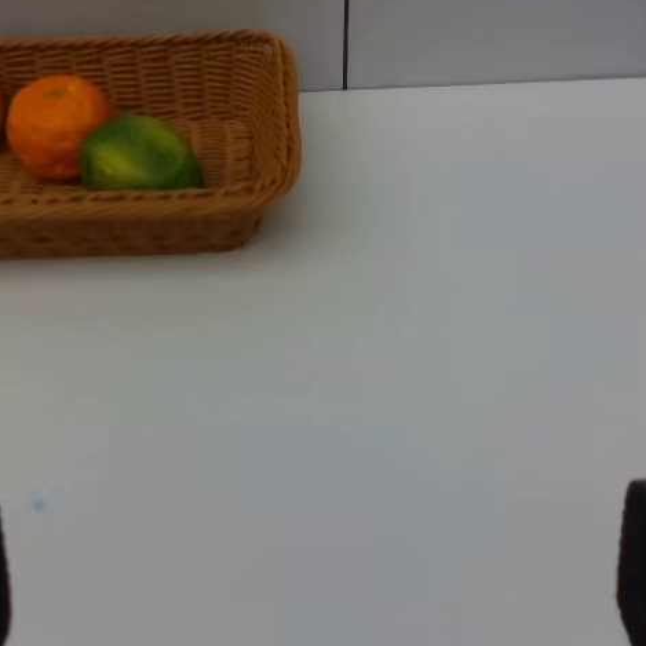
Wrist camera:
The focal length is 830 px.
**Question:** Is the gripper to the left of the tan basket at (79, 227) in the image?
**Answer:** No.

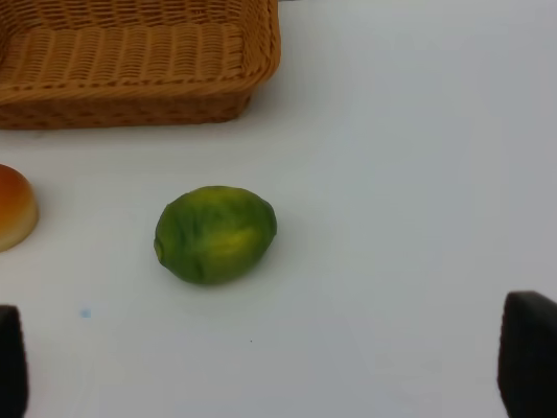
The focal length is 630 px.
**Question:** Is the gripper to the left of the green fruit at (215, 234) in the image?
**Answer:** No.

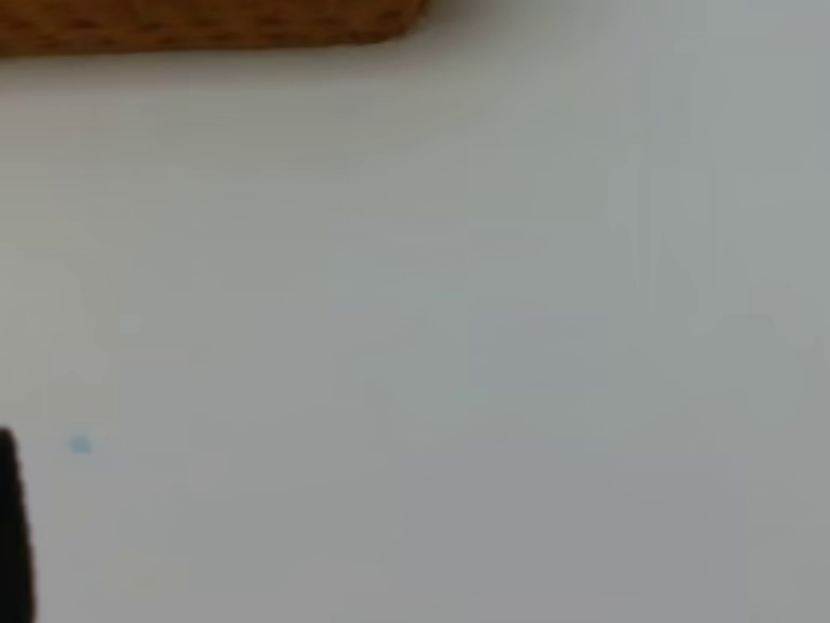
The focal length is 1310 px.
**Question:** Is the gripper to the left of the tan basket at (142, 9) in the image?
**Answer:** No.

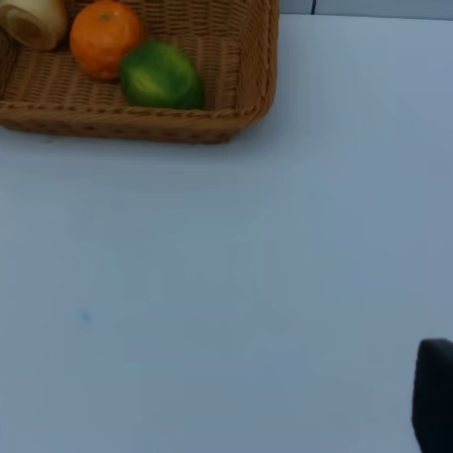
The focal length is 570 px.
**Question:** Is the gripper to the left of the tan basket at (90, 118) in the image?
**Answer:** No.

